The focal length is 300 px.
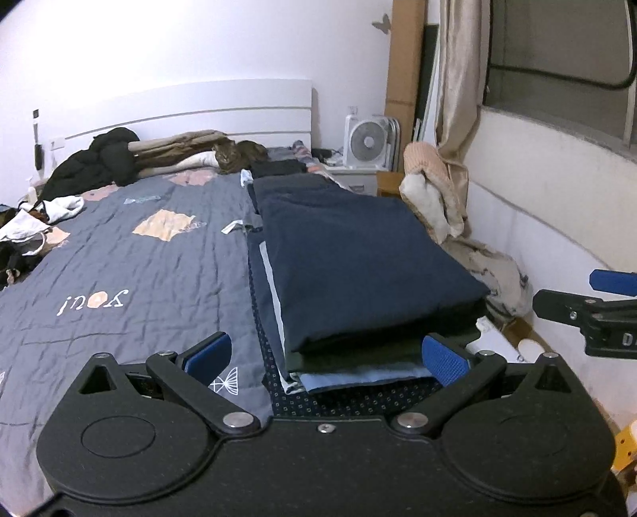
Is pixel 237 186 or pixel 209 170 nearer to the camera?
pixel 237 186

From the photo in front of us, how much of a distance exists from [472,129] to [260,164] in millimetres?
1068

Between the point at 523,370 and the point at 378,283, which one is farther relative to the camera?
the point at 378,283

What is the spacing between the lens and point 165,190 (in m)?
1.049

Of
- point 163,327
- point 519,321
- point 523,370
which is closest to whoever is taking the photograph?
point 523,370

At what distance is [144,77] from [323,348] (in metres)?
1.872

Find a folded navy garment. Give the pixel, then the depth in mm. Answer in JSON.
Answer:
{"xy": [358, 270], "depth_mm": 358}

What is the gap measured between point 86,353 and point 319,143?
1.797 metres

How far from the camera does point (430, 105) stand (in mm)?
1517

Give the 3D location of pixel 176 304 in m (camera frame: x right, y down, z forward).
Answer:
(-0.297, 0.081, 0.534)

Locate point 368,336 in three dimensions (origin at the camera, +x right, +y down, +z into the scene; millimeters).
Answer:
(47, 82, 328)

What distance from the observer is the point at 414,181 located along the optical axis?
1.145m

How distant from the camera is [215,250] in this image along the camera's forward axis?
2.293ft

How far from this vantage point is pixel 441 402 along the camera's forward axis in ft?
0.219

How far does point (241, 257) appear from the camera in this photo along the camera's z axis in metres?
0.683

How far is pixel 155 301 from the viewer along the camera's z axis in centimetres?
53.2

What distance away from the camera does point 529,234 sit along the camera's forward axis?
105.3cm

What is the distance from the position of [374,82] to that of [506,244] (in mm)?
1393
